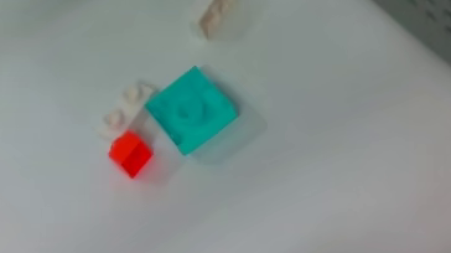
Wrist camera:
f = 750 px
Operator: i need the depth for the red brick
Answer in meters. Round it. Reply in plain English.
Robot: From the lens, the red brick is about 0.34 m away.
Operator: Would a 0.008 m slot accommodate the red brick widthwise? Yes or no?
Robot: no
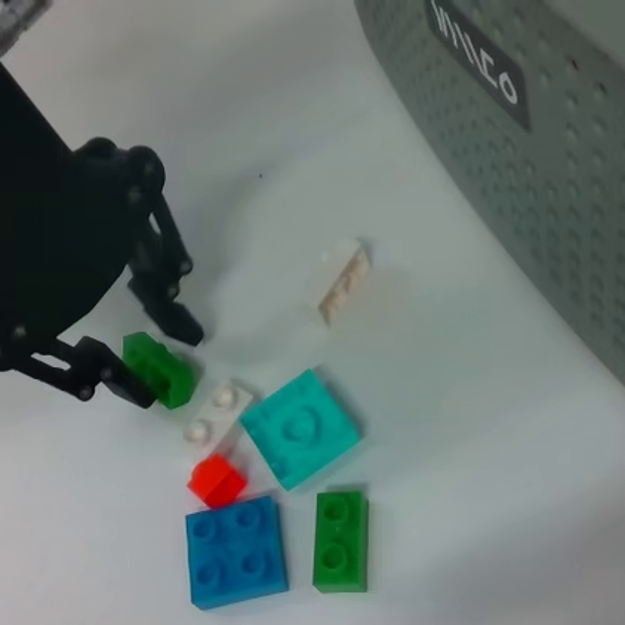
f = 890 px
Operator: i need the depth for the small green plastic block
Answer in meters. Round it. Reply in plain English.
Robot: From the lens, the small green plastic block is about 0.34 m away.
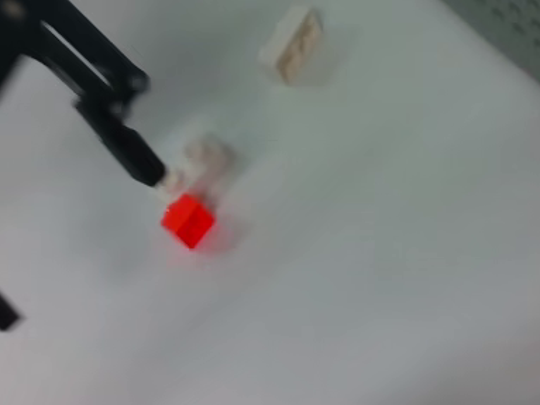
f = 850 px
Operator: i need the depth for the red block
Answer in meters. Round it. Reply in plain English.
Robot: From the lens, the red block is about 0.32 m away.
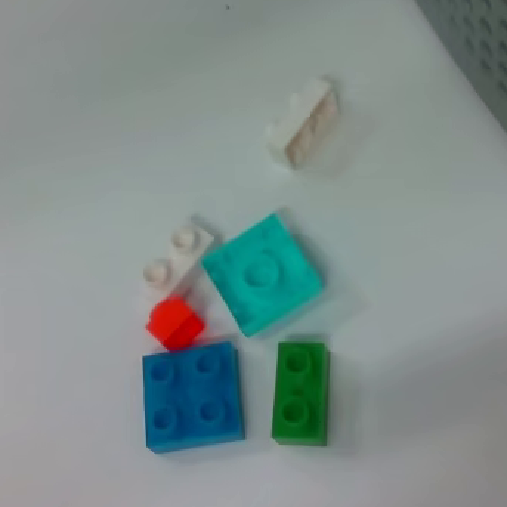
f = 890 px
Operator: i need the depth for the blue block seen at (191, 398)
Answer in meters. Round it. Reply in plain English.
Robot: From the lens, the blue block seen at (191, 398) is about 0.29 m away.
